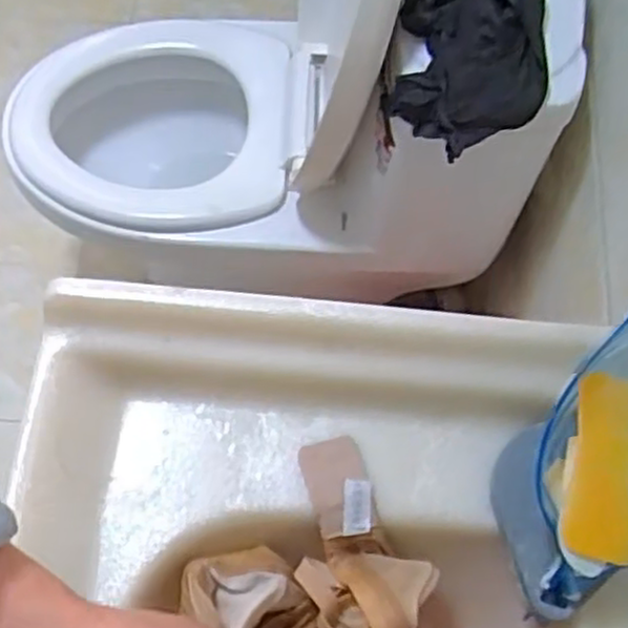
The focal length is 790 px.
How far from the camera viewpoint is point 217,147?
4.209ft

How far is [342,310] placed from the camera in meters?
0.48

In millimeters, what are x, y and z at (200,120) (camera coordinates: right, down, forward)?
(-183, -309, 1262)

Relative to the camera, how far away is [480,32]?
0.77 meters

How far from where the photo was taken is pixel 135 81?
1208mm

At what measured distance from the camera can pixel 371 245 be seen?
1.07 m

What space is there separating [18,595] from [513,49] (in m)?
0.69

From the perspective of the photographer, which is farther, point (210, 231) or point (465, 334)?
point (210, 231)

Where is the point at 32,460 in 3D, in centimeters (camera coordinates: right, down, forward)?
(-17.6, 9.1, 47.5)

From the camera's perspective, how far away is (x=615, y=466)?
0.44 m

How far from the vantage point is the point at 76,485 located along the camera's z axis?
1.582 feet

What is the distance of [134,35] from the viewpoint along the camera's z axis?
1.18 meters

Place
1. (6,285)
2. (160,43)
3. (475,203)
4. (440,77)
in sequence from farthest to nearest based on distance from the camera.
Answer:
(6,285), (160,43), (475,203), (440,77)

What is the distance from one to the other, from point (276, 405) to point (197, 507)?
81mm

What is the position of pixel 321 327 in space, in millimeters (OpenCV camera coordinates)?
(4, 8, 482)

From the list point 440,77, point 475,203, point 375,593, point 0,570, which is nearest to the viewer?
point 0,570

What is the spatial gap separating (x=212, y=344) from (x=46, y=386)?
107 millimetres

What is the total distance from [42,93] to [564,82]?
797mm

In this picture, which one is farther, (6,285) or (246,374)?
(6,285)

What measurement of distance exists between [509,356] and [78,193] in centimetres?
73.1

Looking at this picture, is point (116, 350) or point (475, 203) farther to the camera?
point (475, 203)

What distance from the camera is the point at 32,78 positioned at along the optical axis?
3.968 feet

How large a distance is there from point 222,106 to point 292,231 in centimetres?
31.2
